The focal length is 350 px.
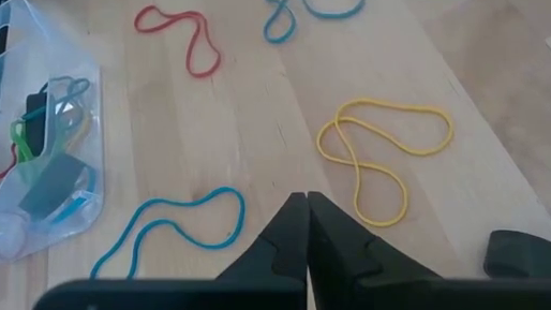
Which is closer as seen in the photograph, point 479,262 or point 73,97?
point 479,262

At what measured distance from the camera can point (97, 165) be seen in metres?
0.292

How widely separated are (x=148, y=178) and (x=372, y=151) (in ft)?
0.548

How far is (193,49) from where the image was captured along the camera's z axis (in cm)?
30.2

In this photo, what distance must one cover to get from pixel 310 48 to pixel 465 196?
144 mm

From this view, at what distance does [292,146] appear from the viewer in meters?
0.231

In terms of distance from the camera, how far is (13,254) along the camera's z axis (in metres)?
0.288

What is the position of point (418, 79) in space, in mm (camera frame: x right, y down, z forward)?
(88, -46, 215)

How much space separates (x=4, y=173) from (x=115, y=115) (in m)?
0.138

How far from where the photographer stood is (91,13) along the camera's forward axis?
0.389m

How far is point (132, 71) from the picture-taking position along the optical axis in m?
0.323

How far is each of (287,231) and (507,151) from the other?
15.7 centimetres

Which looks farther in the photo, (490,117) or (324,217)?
(490,117)

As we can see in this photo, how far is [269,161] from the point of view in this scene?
0.763 ft

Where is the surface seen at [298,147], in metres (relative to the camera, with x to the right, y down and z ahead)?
(0.015, -0.005, 0.228)

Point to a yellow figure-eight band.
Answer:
(393,141)

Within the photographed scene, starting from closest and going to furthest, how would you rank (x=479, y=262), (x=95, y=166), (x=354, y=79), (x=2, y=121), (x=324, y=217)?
(x=324, y=217) < (x=479, y=262) < (x=354, y=79) < (x=95, y=166) < (x=2, y=121)

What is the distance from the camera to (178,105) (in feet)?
0.929
